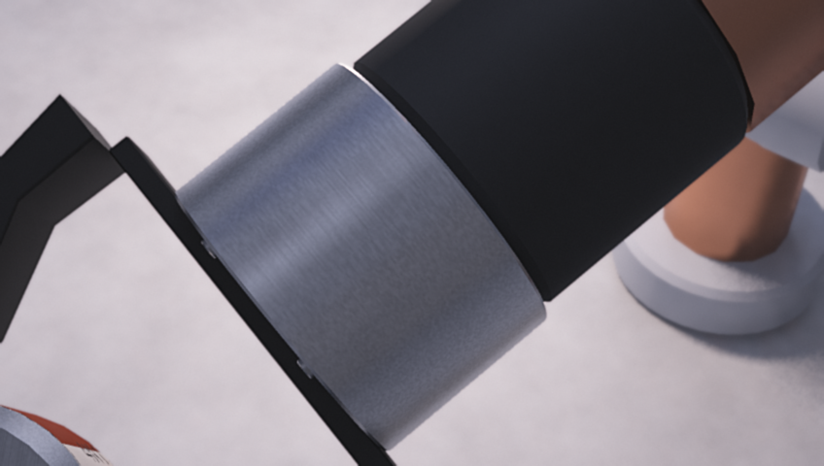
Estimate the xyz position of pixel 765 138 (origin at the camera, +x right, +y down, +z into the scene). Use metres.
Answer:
(0.170, -0.046, 0.618)

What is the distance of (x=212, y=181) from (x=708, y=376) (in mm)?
468

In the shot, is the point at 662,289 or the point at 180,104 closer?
the point at 662,289

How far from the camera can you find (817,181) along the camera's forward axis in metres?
0.796

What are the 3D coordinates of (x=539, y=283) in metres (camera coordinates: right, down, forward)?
(0.028, 0.011, 0.280)

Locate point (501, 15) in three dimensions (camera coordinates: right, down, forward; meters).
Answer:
(0.019, -0.046, 0.271)

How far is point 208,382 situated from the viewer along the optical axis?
2.236ft

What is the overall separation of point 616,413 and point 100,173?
0.417m

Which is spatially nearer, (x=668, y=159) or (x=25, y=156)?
(x=668, y=159)

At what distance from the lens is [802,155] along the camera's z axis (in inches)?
24.06

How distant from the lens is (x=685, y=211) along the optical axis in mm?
693

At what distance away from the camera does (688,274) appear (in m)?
0.692

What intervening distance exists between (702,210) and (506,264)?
438mm

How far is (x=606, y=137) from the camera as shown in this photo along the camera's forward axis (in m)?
0.267

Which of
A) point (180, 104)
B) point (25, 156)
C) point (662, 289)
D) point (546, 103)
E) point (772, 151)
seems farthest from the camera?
point (180, 104)

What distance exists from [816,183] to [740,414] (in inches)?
7.61

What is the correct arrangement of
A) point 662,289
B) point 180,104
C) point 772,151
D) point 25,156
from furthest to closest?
point 180,104, point 662,289, point 772,151, point 25,156

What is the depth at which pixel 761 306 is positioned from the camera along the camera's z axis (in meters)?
0.688

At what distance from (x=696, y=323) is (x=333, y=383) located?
0.475 m

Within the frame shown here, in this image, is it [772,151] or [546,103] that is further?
[772,151]

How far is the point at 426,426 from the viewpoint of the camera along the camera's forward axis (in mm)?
663

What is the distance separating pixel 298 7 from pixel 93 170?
62.5 cm

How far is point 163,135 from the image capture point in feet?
2.685
